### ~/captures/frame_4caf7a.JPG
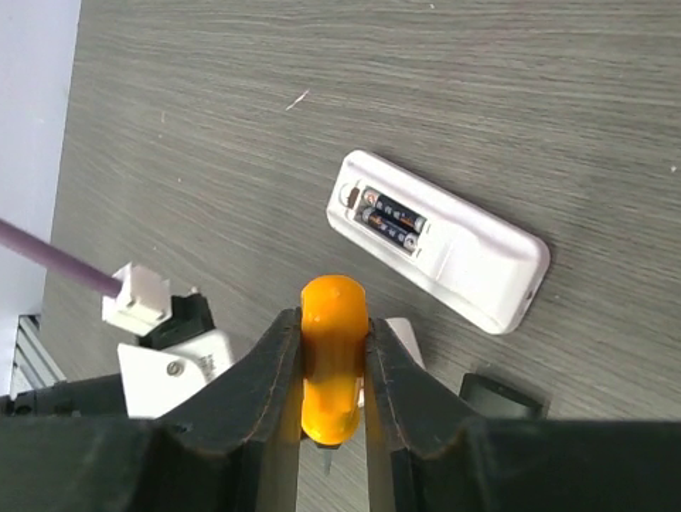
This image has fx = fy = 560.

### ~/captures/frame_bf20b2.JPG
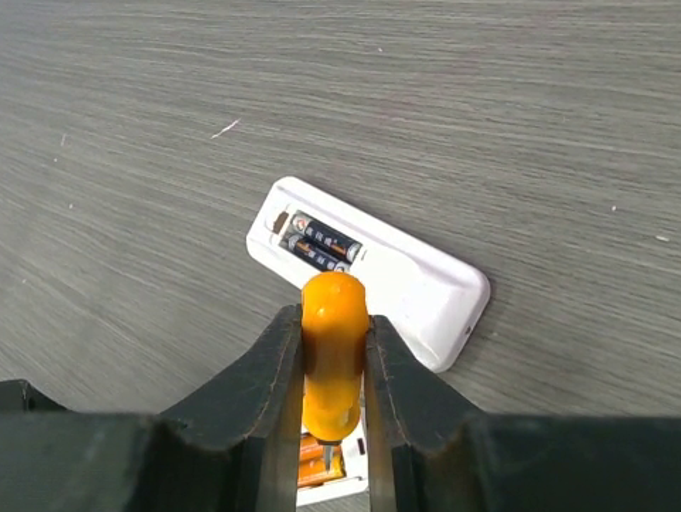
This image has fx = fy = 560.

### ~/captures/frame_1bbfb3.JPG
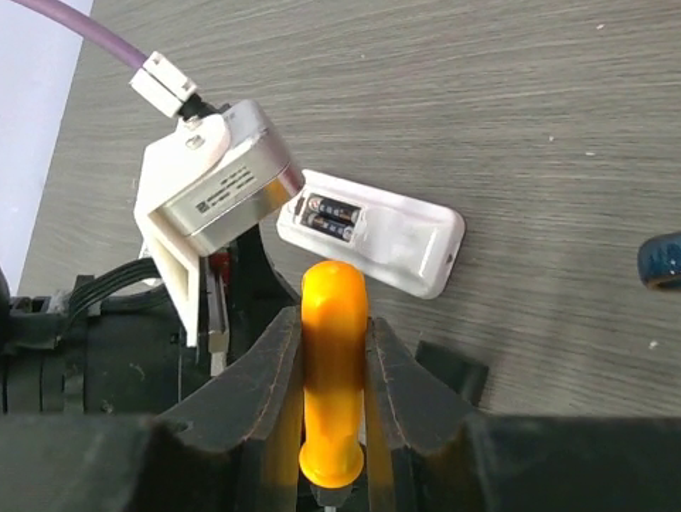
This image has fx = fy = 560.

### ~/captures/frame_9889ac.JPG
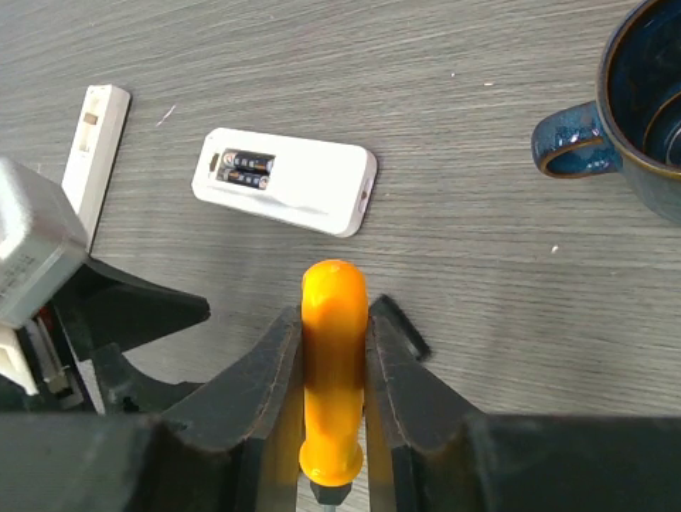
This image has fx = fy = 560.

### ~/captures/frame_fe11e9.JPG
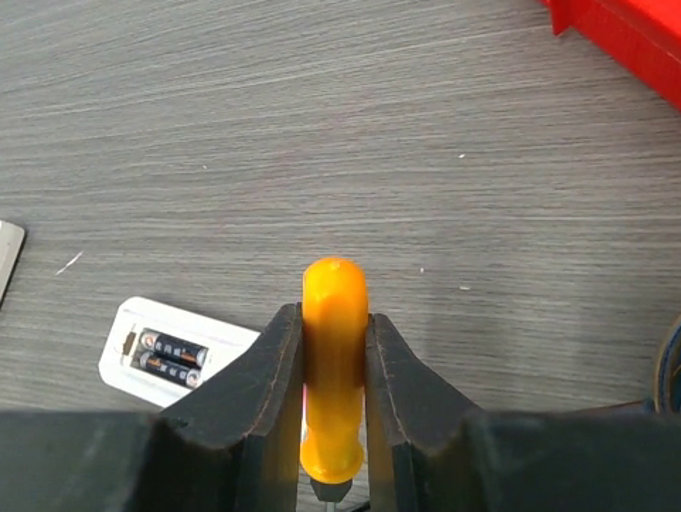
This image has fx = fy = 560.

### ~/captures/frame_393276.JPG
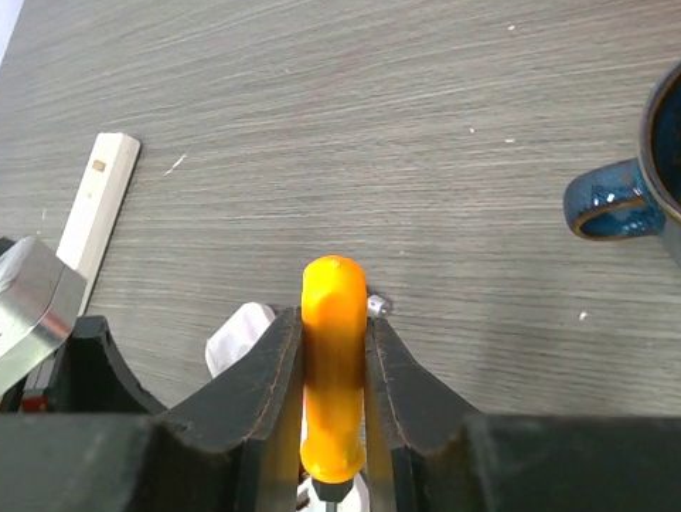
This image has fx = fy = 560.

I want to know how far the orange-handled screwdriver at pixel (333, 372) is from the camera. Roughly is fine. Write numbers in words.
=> Five inches.
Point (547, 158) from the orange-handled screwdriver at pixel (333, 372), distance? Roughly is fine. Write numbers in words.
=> Seven inches.
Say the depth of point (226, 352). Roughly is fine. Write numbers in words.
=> Twelve inches.
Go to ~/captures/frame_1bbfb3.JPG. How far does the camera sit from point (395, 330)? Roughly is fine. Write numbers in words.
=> Twelve inches.
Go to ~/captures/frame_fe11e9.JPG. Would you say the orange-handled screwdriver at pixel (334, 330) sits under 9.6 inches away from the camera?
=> Yes.
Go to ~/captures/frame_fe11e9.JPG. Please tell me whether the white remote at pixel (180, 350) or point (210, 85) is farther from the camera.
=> Point (210, 85).
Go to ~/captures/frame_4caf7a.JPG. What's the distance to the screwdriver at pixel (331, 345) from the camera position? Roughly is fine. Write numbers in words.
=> Five inches.
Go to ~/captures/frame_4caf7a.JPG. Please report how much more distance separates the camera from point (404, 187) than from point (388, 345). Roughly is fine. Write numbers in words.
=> Seven inches.
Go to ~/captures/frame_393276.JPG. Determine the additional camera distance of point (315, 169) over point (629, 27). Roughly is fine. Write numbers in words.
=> Three inches.
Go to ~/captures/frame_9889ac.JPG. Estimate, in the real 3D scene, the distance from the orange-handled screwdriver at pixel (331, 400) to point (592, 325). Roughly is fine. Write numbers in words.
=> Five inches.
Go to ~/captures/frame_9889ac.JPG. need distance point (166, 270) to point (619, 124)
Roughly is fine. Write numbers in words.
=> Twelve inches.
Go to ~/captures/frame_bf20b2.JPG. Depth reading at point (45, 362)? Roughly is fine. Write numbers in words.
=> Sixteen inches.
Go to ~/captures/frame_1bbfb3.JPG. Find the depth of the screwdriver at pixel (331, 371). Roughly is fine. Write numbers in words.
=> Five inches.
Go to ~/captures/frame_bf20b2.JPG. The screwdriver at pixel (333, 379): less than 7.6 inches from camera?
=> Yes.
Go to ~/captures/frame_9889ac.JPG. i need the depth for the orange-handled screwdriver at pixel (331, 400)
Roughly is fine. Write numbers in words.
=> Six inches.
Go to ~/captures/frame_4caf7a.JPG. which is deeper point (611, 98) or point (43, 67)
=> Point (43, 67).
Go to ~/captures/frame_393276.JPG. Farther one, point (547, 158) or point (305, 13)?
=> Point (305, 13).
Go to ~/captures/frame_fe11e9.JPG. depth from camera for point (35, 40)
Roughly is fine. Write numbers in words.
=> Eighteen inches.
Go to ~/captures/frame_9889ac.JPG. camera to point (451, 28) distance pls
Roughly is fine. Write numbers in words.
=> Twelve inches.
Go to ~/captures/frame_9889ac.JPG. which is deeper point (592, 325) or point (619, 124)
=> Point (592, 325).
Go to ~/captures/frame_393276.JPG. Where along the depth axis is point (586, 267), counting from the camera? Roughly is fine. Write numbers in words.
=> Nine inches.
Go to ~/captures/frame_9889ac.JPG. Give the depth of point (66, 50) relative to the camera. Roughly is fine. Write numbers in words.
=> Twenty-one inches.
